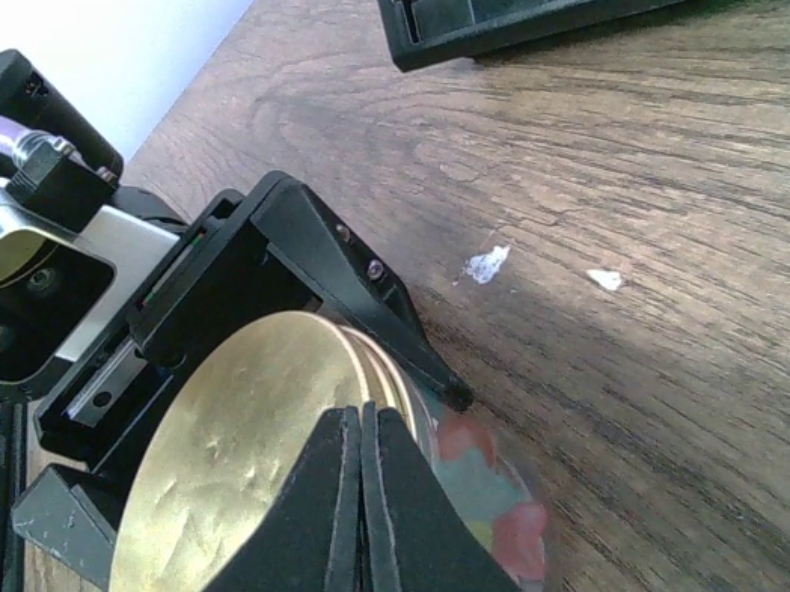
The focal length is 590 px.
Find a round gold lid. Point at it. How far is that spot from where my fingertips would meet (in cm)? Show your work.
Where the fingertips would meet: at (358, 444), depth ~ 9.5 cm
Round gold lid: at (228, 442), depth ~ 13.5 cm
Ahead = object depth - fingertip depth = 13.5 - 9.5 = 4.0 cm
Right of the fingertips ~ -2.9 cm
Down from the fingertips ~ 1.4 cm
Straight-line distance = sqrt(ahead**2 + right**2 + down**2) = sqrt(4.0**2 + (-2.9)**2 + 1.4**2) = 5.1 cm
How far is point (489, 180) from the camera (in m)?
0.22
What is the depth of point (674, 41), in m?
0.19
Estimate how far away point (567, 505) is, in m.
0.14
